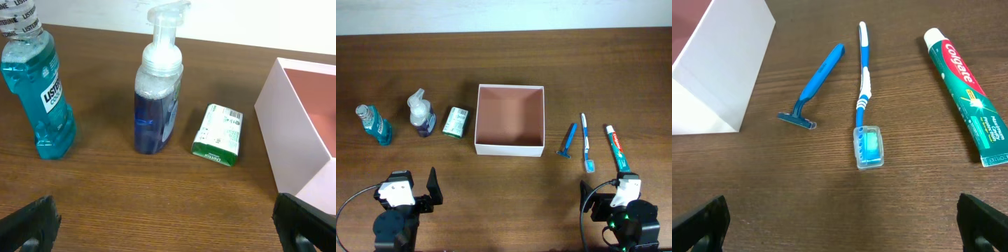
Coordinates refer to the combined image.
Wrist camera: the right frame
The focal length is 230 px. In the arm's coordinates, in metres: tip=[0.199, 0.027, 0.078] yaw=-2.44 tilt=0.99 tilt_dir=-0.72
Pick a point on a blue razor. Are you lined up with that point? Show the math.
Blue razor: at (815, 83)
Going straight down, the gripper lands at: (864, 232)
Gap right in the image ≈ -0.042 m
Gap up in the image ≈ 0.140 m
Image right, in the arm's axes = (cos(yaw), sin(yaw)) = (cos(-2.44), sin(-2.44)) = (-0.764, -0.645)
Image up, in the arm's axes = (-sin(yaw), cos(yaw)) = (0.645, -0.764)
Move = gap right × image right + gap up × image up = -0.042 × (-0.764, -0.645) + 0.140 × (0.645, -0.764) = (0.122, -0.080) m
Goal = tip + move = (0.199, 0.027) + (0.122, -0.080) = (0.321, -0.053) m
Length of the move = √(0.122² + (-0.080)²) = 0.146 m
Lined up (within 0.02 m)? 0.146 ≥ 0.02, so no
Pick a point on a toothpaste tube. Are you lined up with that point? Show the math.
Toothpaste tube: at (971, 94)
Going straight down, the gripper lands at: (864, 232)
Gap right in the image ≈ 0.097 m
Gap up in the image ≈ 0.100 m
Image right, in the arm's axes = (cos(yaw), sin(yaw)) = (cos(-2.44), sin(-2.44)) = (-0.764, -0.645)
Image up, in the arm's axes = (-sin(yaw), cos(yaw)) = (0.645, -0.764)
Move = gap right × image right + gap up × image up = 0.097 × (-0.764, -0.645) + 0.100 × (0.645, -0.764) = (-0.010, -0.139) m
Goal = tip + move = (0.199, 0.027) + (-0.010, -0.139) = (0.189, -0.112) m
Length of the move = √((-0.010)² + (-0.139)²) = 0.139 m
Lined up (within 0.02 m)? 0.139 ≥ 0.02, so no
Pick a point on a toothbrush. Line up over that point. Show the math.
Toothbrush: at (864, 98)
Going straight down, the gripper lands at: (864, 232)
Gap right in the image ≈ 0.008 m
Gap up in the image ≈ 0.116 m
Image right, in the arm's axes = (cos(yaw), sin(yaw)) = (cos(-2.44), sin(-2.44)) = (-0.764, -0.645)
Image up, in the arm's axes = (-sin(yaw), cos(yaw)) = (0.645, -0.764)
Move = gap right × image right + gap up × image up = 0.008 × (-0.764, -0.645) + 0.116 × (0.645, -0.764) = (0.069, -0.094) m
Goal = tip + move = (0.199, 0.027) + (0.069, -0.094) = (0.268, -0.067) m
Length of the move = √(0.069² + (-0.094)²) = 0.117 m
Lined up to begin with (within 0.02 m)? 0.117 ≥ 0.02, so no
